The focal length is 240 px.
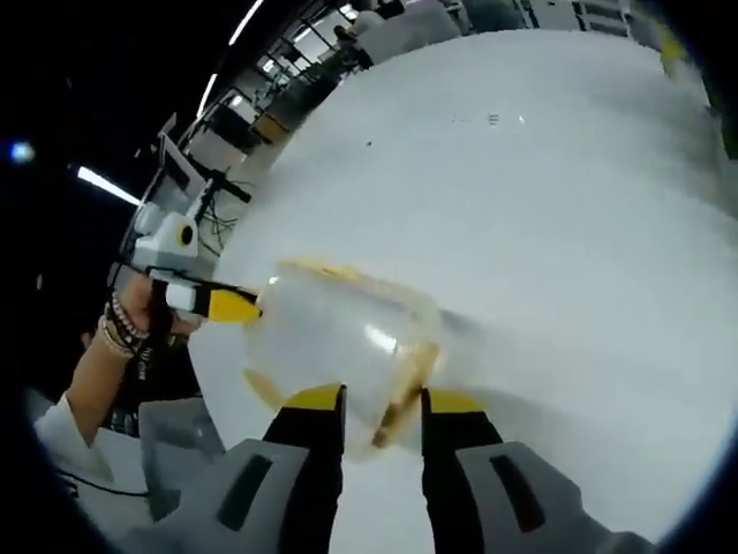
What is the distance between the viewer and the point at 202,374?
0.43 meters

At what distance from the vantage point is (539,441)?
112mm

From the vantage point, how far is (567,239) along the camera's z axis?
0.15 m

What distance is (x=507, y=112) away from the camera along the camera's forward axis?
234 mm

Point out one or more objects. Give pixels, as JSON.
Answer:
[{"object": "container", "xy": [339, 341]}]

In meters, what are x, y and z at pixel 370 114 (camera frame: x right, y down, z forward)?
(-0.018, -0.359, 0.441)

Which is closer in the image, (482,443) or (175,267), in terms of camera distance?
(482,443)

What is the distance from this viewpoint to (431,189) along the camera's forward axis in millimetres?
253

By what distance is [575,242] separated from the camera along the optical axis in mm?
147

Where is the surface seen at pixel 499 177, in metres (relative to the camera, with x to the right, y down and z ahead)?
(0.122, -0.105, 0.210)

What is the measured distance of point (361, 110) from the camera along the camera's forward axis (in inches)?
19.14

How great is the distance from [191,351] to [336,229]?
0.59 meters

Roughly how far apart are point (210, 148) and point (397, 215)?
20.769 ft

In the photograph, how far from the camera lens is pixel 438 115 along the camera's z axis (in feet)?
1.01

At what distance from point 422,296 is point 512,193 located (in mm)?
131

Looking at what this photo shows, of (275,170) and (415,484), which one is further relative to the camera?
(275,170)

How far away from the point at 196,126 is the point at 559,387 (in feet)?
22.36

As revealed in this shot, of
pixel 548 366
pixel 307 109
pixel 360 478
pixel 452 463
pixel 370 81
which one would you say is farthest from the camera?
pixel 307 109
